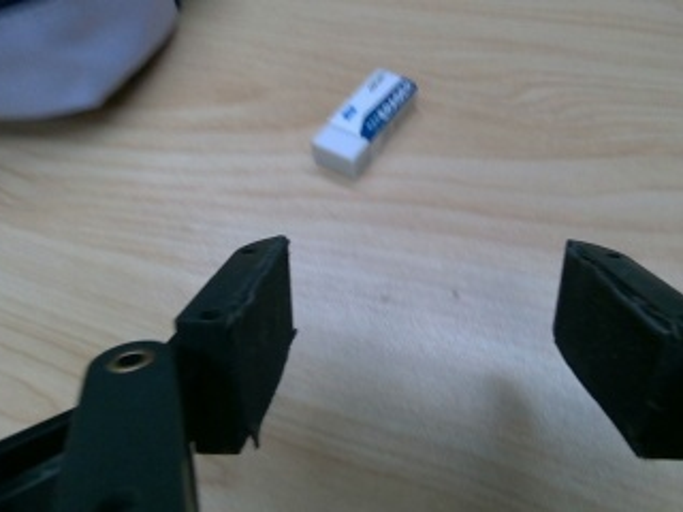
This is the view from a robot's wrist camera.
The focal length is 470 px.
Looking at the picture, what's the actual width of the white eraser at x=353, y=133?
~1.8 cm

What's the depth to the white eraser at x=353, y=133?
~15.2 cm

